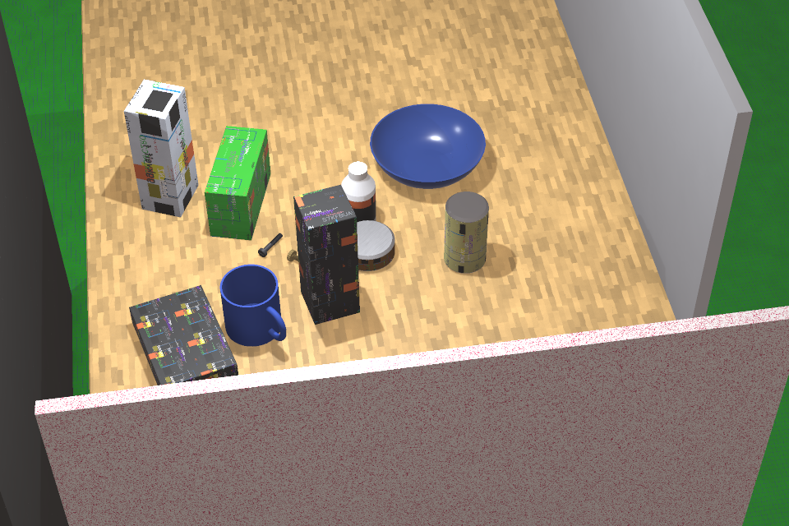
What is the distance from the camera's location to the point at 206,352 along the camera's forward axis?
2.135 metres

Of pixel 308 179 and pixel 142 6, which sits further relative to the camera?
pixel 142 6

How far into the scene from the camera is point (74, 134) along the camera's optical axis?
3.744 m

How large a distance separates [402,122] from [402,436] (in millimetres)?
812

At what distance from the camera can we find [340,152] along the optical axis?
2479 millimetres

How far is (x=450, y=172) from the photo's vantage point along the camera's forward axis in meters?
2.438

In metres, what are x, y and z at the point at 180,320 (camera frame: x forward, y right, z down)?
(2.178, -0.318, 0.085)

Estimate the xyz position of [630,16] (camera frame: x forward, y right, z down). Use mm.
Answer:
(2269, 366, -383)

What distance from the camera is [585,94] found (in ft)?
8.458

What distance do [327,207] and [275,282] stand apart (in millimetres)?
151

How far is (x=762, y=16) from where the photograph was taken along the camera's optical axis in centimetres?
406.2

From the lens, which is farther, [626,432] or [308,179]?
[308,179]

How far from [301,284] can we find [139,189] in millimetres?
327

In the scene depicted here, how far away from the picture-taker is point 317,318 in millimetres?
2208

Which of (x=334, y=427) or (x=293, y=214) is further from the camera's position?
(x=293, y=214)

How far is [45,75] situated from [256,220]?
1.755m

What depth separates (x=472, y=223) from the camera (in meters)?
2.203
